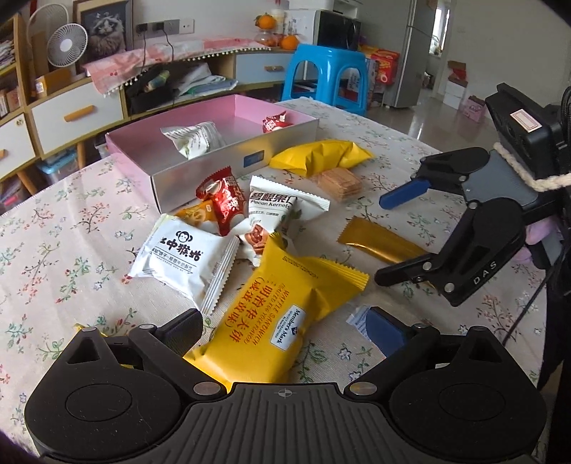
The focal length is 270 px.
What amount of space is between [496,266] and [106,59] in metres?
1.243

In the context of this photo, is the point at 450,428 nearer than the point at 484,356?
Yes

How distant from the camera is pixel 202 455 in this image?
0.037m

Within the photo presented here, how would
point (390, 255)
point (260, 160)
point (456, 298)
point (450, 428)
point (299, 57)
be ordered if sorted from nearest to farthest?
point (450, 428)
point (456, 298)
point (390, 255)
point (260, 160)
point (299, 57)

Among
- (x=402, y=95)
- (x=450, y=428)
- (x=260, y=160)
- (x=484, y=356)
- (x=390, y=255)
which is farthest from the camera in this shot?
(x=402, y=95)

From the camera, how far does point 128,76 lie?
72.3 centimetres

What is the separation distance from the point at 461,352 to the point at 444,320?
0.454 ft

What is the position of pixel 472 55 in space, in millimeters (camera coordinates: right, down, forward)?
(2462, -2528, 2168)

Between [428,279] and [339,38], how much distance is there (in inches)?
68.37

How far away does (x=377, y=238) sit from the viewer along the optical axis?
234mm

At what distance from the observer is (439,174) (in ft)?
0.716

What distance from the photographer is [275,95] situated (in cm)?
147.2

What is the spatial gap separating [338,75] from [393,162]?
898 millimetres

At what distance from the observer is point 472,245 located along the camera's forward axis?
14.8 centimetres

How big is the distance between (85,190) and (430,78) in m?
4.439

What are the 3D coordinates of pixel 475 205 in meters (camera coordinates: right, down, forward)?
(0.146, -0.032, 0.166)

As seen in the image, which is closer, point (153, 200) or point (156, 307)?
point (156, 307)

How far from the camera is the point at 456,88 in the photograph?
2.614m

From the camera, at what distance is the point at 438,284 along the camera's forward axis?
16.1cm

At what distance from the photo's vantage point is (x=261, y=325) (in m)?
0.143

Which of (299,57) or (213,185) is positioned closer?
(213,185)

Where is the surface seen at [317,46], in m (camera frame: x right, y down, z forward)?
(0.140, -0.917, 0.963)

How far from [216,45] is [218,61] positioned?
0.413ft
